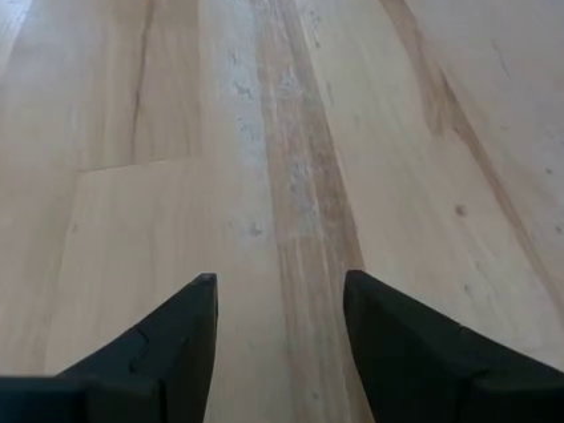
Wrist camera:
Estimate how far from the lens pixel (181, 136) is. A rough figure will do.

6 inches

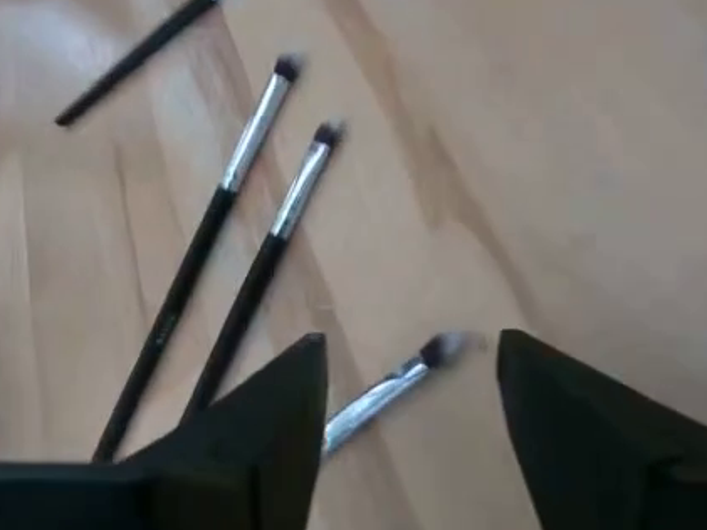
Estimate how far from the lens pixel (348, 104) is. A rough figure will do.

6 inches

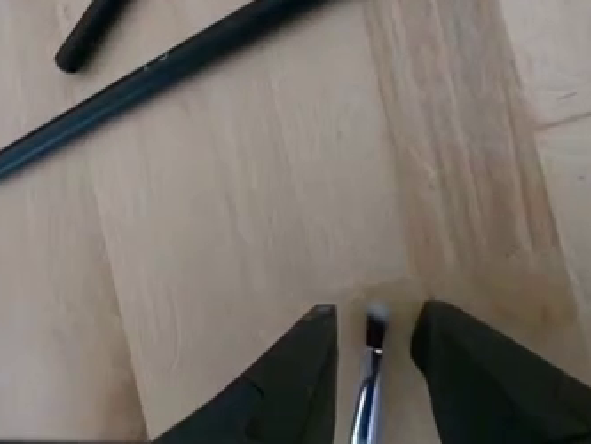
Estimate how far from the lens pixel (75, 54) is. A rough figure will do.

6 inches

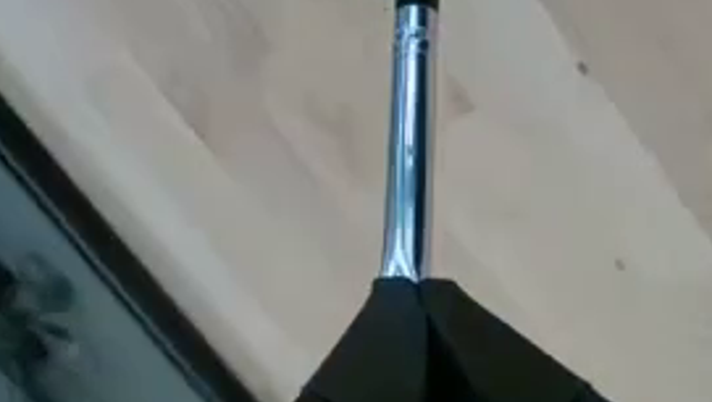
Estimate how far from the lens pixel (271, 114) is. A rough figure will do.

15 inches

